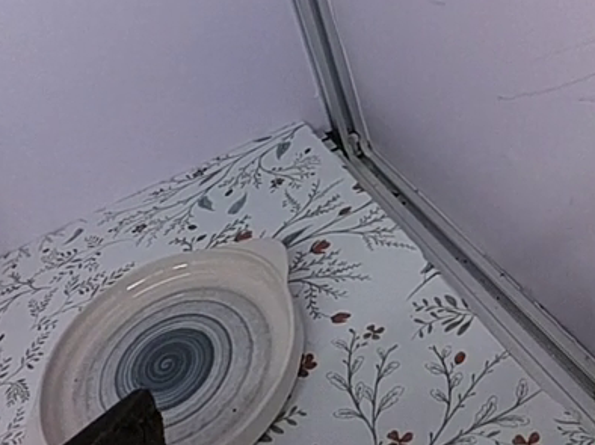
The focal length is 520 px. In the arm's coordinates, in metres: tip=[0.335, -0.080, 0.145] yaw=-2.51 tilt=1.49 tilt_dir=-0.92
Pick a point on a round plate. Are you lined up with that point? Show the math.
Round plate: pixel (200, 329)
Spot straight below the gripper: below the picture
Gap right in the picture ≈ -0.148 m
Gap up in the picture ≈ 0.155 m
Picture right, in the arm's axes = (cos(yaw), sin(yaw)) = (cos(-2.51), sin(-2.51)) = (-0.807, -0.590)
Picture up, in the arm's axes = (-sin(yaw), cos(yaw)) = (0.590, -0.807)
Move = gap right * picture right + gap up * picture up = -0.148 * (-0.807, -0.590) + 0.155 * (0.590, -0.807) = (0.211, -0.038) m
New position = tip + move = (0.335, -0.080) + (0.211, -0.038) = (0.546, -0.118) m
Distance to move = sqrt(0.211^2 + (-0.038)^2) = 0.214 m
Lined up (within 0.02 m)? 0.214 >= 0.02, so no
